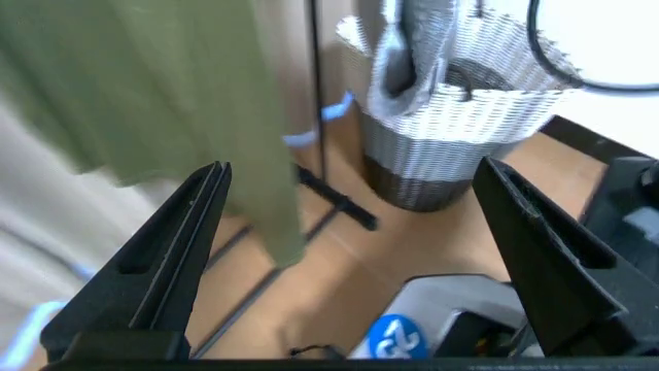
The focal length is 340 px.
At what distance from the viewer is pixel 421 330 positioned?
0.561 metres

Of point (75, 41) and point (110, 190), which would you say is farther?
point (110, 190)

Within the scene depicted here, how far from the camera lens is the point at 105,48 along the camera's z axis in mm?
359

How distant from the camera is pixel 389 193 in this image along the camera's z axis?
3.215 ft

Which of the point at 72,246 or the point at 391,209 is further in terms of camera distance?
the point at 391,209

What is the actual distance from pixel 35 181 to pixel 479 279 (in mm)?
878

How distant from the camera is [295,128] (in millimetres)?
1140

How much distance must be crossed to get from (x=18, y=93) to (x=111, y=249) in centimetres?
52.0

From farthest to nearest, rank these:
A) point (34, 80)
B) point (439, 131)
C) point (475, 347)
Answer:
point (439, 131) → point (475, 347) → point (34, 80)

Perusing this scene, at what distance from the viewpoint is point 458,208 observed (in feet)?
3.326

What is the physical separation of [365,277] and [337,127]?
56.6 centimetres

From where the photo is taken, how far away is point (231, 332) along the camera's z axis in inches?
31.84

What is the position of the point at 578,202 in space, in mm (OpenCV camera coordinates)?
(779, 49, 1020)

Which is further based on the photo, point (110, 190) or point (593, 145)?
point (593, 145)

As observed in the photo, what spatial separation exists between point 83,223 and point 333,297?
0.620 m

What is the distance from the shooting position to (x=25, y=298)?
0.775 meters

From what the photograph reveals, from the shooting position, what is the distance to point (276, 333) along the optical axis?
0.804m

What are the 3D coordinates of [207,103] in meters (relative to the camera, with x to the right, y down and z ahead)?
(-0.120, -0.084, 0.337)

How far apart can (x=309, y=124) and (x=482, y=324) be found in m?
0.831

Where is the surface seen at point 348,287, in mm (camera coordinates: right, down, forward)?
(58, 262, 870)

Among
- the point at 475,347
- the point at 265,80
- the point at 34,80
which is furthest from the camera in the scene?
the point at 475,347

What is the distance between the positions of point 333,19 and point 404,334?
0.883m

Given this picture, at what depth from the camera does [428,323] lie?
0.568 metres
